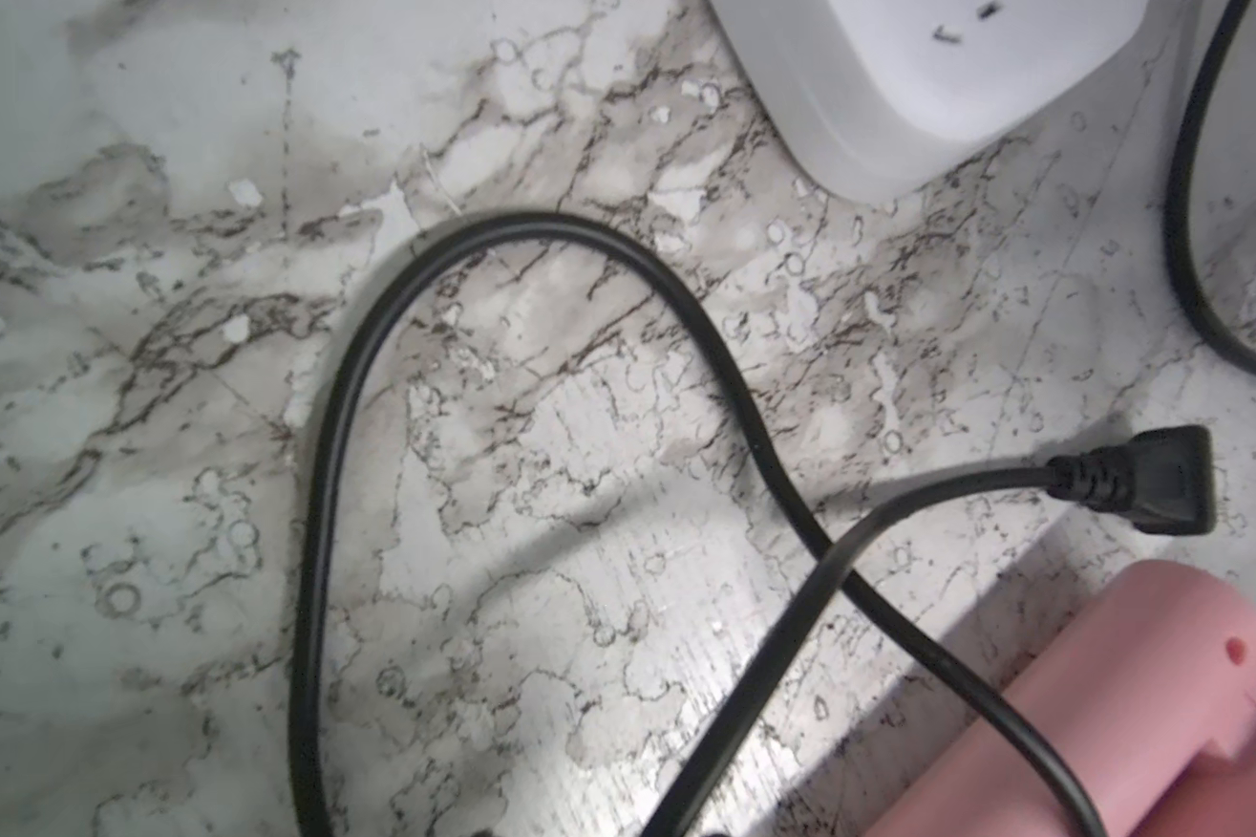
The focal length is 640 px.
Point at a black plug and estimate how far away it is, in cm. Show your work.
Pixel: (1144, 481)
Edge pixels: (1056, 480), (1213, 480)
Apparent size = 1213 - 1056 = 157 px
Real size ≈ 4.0 cm
Depth = focal length · real size / apparent size = 640 · 4.0 / 157 = 16.3 cm
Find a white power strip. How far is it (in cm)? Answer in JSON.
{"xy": [908, 31], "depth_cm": 12.5}
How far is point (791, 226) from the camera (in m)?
0.150
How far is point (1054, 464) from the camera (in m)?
0.166
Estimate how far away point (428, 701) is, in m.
0.120
